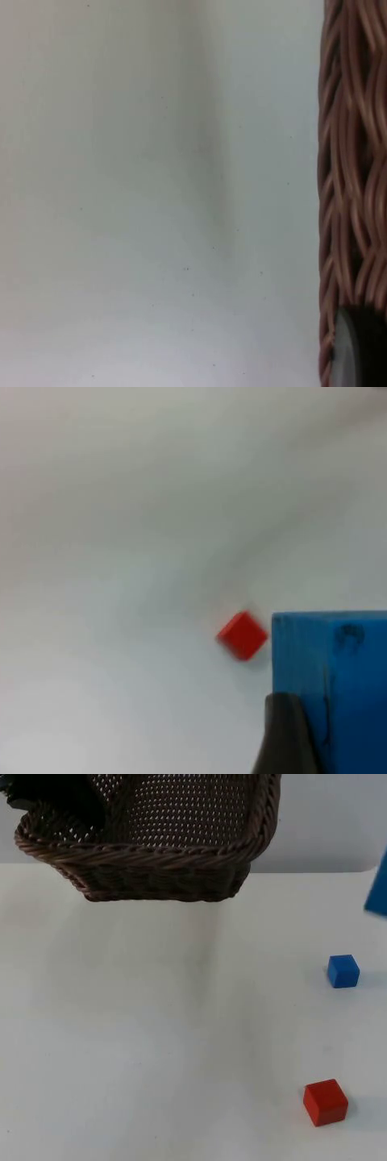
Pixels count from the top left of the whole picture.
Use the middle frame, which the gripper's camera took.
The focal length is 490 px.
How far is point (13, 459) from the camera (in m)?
0.394
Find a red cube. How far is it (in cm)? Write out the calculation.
Location: (243, 634)
Opposite edges: (228, 622), (258, 650)
Apparent span = √((258 - 228)² + (650 - 622)²) = 41 px
Physical span ≈ 3.3 cm
Distance from the camera = focal length × physical span / apparent span = 490 × 3.3 / 41 = 39.4 cm
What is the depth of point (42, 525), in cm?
39.4
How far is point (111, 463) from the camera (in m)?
0.412
